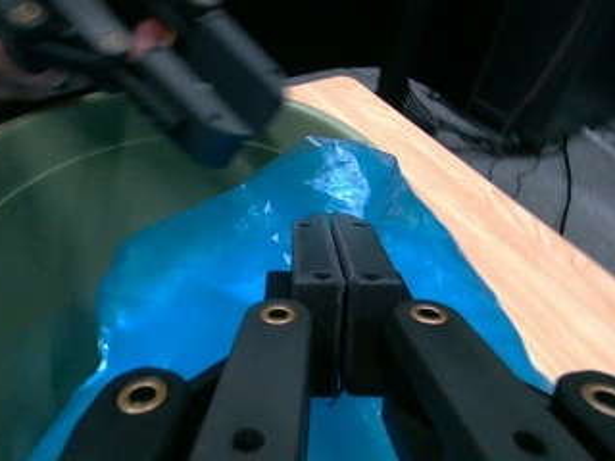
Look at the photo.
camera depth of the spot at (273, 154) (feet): 0.8
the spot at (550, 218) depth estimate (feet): 4.6
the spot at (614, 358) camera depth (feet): 1.2
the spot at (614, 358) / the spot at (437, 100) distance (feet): 5.2
